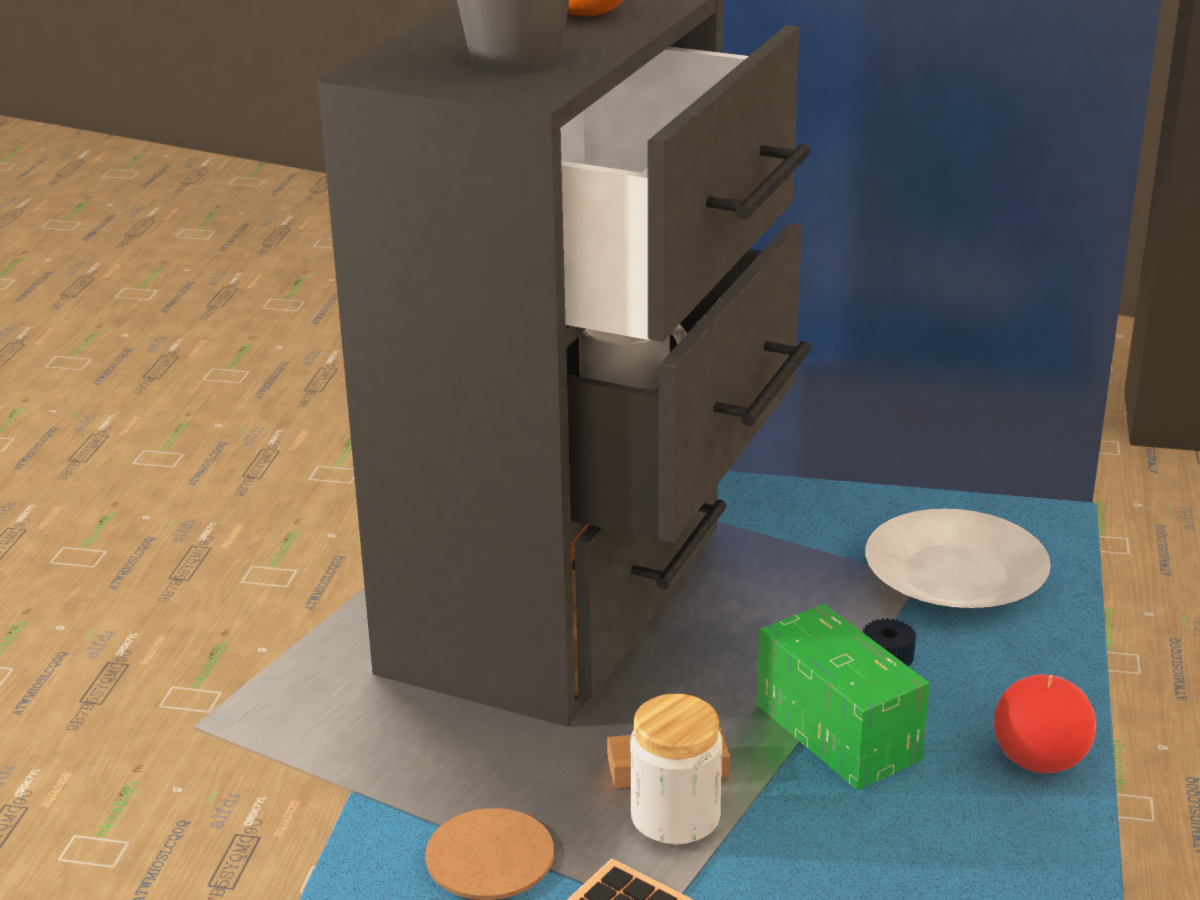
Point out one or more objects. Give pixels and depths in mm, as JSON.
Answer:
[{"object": "jar", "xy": [676, 769], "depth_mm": 1295}, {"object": "box", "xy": [842, 695], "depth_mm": 1366}]

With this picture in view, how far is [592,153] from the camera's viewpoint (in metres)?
1.54

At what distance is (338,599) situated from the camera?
331.0cm

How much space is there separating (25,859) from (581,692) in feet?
5.15

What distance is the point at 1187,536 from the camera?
11.331ft

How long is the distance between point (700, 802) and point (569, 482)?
0.821 feet

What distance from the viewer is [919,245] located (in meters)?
1.81

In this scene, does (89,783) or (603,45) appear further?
(89,783)

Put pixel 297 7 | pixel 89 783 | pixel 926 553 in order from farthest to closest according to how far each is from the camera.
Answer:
pixel 297 7 > pixel 89 783 > pixel 926 553

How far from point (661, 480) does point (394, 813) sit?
1.050ft

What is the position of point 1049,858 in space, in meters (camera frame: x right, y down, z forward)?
(0.322, 0.293, 1.322)

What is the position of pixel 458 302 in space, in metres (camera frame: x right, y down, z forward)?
(-0.100, -0.105, 1.310)

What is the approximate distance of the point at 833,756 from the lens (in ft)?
4.59

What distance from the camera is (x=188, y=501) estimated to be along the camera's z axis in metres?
3.62

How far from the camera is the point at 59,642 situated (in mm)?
3207

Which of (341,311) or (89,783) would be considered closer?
(341,311)

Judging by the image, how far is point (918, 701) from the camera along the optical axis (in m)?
1.38

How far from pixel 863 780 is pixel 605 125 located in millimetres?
569
